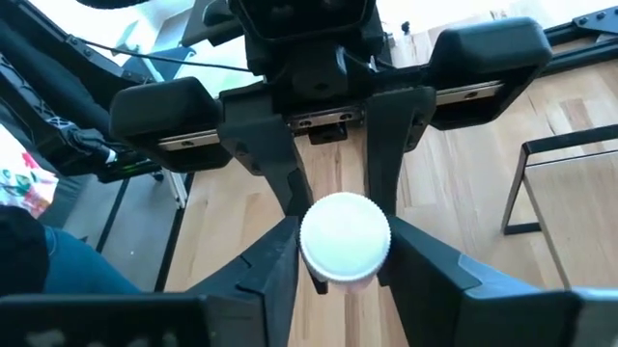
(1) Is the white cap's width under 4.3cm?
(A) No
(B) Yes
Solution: B
